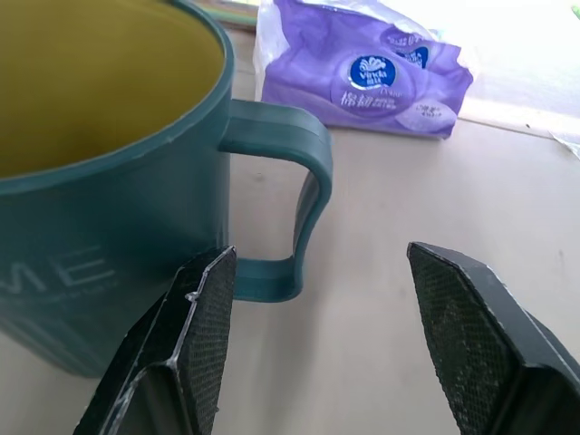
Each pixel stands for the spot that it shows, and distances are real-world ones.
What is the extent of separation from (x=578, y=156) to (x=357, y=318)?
212 millimetres

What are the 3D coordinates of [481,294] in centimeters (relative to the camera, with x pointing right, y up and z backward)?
(3.7, -1.5, -6.7)

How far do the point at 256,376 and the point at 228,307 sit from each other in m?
0.037

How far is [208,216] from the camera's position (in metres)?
0.088

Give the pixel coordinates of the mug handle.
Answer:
(292, 189)

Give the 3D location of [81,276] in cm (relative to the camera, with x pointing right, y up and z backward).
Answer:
(-3.9, -1.2, -6.8)

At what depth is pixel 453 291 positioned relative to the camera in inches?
2.94

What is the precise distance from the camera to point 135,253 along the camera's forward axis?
0.071 meters

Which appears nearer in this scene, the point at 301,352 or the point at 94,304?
the point at 94,304

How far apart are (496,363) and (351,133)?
177mm

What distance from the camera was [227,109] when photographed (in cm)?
7.7

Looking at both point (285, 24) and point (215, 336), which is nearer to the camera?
point (215, 336)

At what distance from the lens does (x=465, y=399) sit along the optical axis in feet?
0.231

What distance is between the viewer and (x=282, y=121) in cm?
9.1

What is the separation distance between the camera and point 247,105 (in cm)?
9.0

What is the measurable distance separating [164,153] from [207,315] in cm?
3.4

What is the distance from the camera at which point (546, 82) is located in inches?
11.66

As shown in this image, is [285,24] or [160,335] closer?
[160,335]
